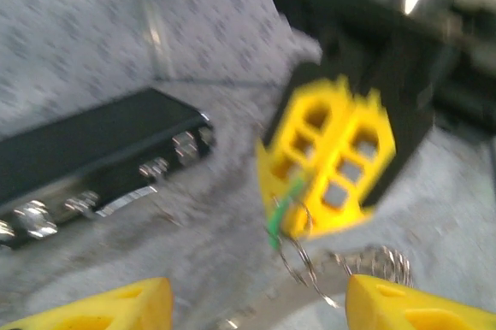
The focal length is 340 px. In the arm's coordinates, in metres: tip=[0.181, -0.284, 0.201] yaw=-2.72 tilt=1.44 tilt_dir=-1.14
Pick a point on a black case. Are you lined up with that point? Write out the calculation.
Black case: at (98, 153)
Going straight down, the gripper lands: below the picture
Error right in the picture ~ -0.206 m
Error up in the picture ~ 0.297 m
Picture right, in the arm's axes = (cos(yaw), sin(yaw)) = (cos(-2.72), sin(-2.72)) = (-0.912, -0.409)
Picture up, in the arm's axes = (-sin(yaw), cos(yaw)) = (0.409, -0.912)
Move = error right * picture right + error up * picture up = -0.206 * (-0.912, -0.409) + 0.297 * (0.409, -0.912) = (0.309, -0.187) m
Goal = tip + move = (0.181, -0.284) + (0.309, -0.187) = (0.490, -0.471) m
Length of the move = sqrt(0.309**2 + (-0.187)**2) = 0.361 m
Lined up (within 0.02 m)? 0.361 >= 0.02, so no
